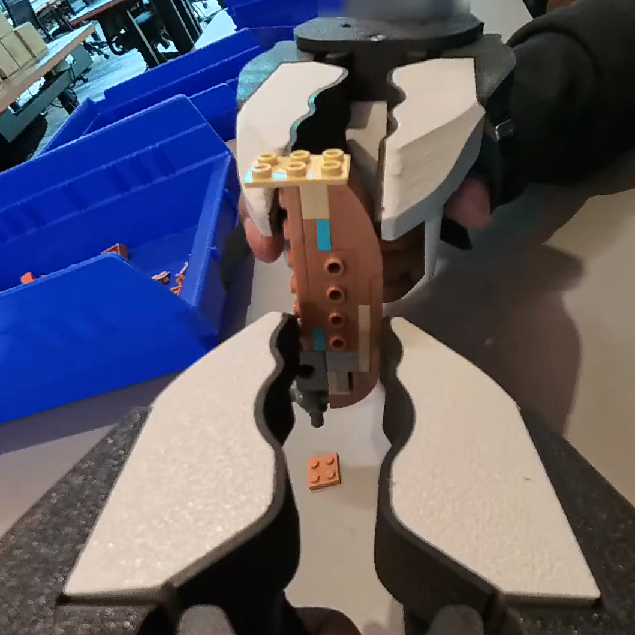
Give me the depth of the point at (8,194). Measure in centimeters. Close to 46 cm.
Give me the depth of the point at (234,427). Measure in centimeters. Close to 9 cm.
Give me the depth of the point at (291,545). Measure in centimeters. Close to 7 cm.
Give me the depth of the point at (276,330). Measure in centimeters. Close to 12 cm.
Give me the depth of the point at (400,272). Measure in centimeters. Close to 23 cm.
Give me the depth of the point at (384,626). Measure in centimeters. Close to 17 cm.
